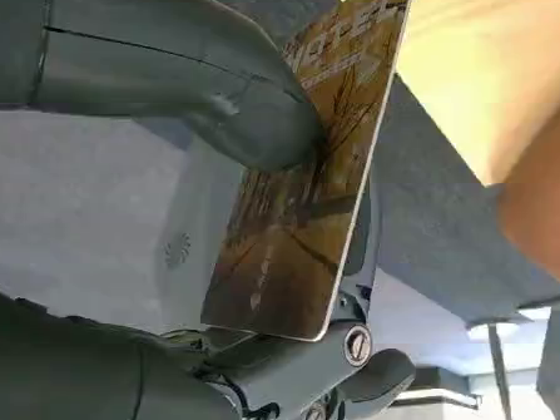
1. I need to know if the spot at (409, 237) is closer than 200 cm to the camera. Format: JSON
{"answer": false}
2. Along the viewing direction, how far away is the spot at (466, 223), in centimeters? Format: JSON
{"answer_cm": 242}
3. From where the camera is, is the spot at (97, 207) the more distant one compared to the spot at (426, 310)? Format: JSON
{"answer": false}
